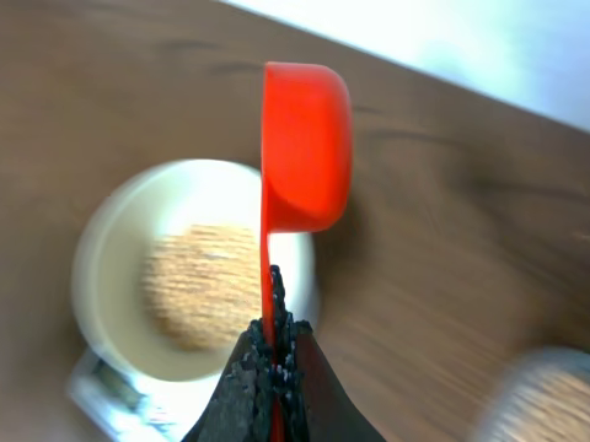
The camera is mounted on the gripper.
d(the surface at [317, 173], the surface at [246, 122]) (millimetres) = 362
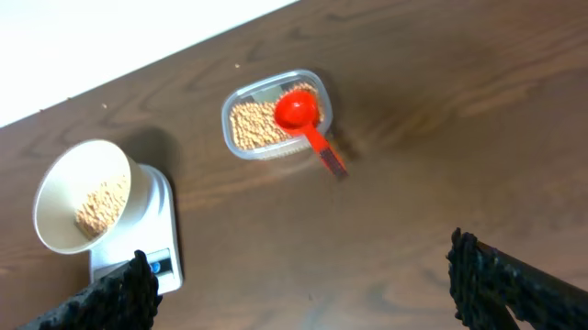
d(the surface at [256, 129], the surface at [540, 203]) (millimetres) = 389
